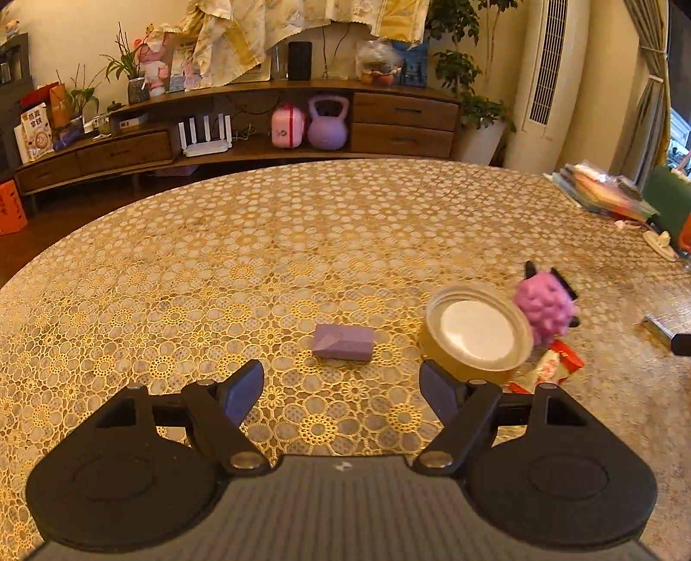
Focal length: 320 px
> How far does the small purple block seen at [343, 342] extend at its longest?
About 3.8 cm
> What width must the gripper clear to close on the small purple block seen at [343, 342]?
About 2.2 cm
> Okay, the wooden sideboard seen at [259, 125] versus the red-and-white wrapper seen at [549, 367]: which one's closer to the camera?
The red-and-white wrapper
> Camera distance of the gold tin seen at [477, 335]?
About 19.4 cm
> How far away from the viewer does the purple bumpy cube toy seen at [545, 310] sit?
About 19.3 cm
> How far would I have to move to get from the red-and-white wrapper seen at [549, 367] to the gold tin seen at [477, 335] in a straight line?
About 5.7 cm
